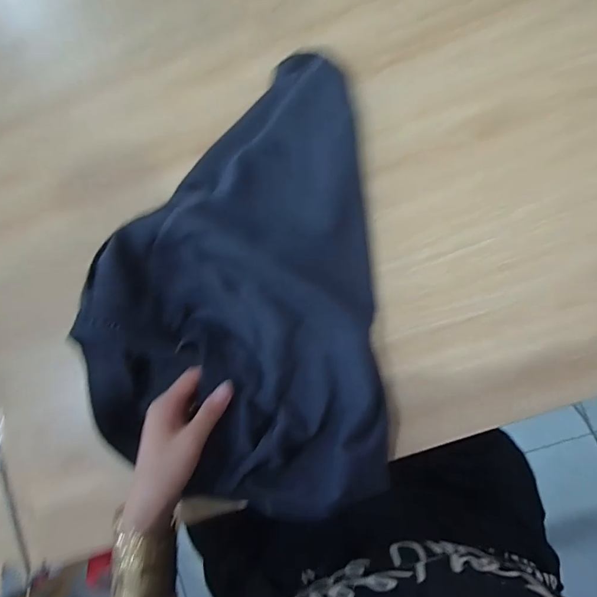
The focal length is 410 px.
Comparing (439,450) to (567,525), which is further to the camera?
(567,525)

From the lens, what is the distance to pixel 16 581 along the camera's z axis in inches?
15.44

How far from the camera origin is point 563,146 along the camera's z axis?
0.406m

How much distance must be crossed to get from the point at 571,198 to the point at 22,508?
62.7 cm

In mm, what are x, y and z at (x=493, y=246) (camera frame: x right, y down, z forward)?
(182, -48, 399)

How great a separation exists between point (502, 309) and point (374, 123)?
212 mm

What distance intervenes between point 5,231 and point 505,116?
556mm

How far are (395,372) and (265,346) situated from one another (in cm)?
12.5

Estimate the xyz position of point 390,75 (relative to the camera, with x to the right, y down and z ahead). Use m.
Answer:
(0.087, -0.214, 0.407)

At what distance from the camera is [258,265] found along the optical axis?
0.373m

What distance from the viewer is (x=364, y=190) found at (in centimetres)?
40.0

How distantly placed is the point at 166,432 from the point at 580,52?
50.8 cm

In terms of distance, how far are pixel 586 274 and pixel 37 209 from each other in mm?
586

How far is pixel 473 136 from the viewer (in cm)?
41.0

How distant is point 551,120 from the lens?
0.408 m

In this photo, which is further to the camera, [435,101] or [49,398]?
[49,398]

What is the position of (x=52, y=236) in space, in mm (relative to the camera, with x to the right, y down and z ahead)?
(-309, -78, 489)

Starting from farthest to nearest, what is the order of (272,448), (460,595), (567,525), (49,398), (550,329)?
(567,525)
(49,398)
(550,329)
(272,448)
(460,595)

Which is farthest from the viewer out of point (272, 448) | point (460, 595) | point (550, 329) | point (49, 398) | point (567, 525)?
point (567, 525)

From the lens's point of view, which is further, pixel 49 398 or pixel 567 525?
pixel 567 525

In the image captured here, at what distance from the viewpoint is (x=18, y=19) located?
45.6 cm

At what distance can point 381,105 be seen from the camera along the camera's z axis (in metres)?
0.404

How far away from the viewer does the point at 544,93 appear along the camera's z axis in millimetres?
410
